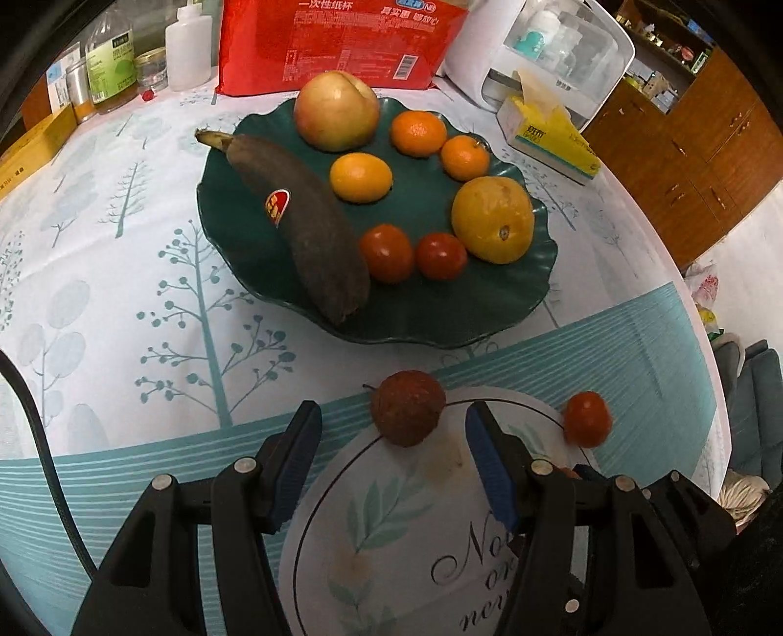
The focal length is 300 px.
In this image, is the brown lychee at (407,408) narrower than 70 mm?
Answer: Yep
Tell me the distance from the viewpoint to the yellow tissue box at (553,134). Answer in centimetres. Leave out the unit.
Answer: 26.8
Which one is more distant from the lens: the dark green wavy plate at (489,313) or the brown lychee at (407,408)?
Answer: dark green wavy plate
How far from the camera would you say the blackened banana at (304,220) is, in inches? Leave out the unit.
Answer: 5.0
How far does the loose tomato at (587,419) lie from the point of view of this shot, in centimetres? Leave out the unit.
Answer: 13.8
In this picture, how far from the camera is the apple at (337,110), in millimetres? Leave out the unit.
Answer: 155
